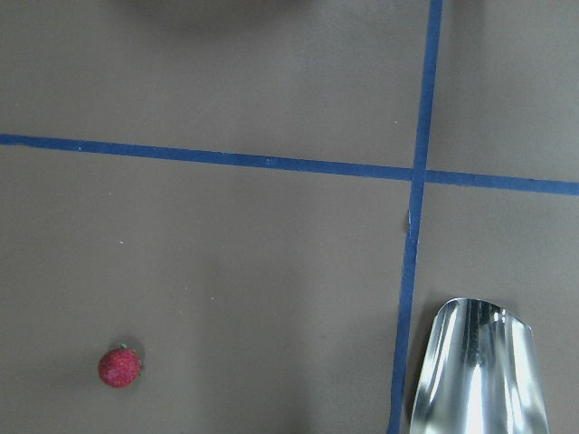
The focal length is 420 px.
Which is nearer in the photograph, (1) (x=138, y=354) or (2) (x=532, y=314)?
(2) (x=532, y=314)

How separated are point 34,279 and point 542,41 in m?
0.464

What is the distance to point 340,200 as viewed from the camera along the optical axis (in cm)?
34.0

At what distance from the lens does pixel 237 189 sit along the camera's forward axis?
34.8cm

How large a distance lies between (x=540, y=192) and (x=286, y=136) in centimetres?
20.5

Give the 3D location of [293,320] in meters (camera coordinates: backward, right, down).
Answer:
(-0.343, 0.002, 0.086)

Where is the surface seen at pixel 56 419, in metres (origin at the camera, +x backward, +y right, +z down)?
(-0.360, -0.202, 0.177)

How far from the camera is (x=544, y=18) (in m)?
0.327

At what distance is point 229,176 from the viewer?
349 millimetres

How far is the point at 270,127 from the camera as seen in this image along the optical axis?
1.135 ft

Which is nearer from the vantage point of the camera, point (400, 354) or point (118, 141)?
point (400, 354)

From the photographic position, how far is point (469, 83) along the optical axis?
33.2cm

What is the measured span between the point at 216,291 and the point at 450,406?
203mm

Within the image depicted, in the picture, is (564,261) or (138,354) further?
(138,354)

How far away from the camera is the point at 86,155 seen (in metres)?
0.360

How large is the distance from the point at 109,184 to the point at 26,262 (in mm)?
101

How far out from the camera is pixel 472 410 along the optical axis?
1.032ft

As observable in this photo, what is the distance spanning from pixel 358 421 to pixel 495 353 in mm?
119

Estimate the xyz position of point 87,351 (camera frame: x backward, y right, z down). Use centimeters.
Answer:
(-35.8, -17.4, 11.6)

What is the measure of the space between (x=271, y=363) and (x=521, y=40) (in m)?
0.327

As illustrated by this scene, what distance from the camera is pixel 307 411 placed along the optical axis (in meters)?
0.341
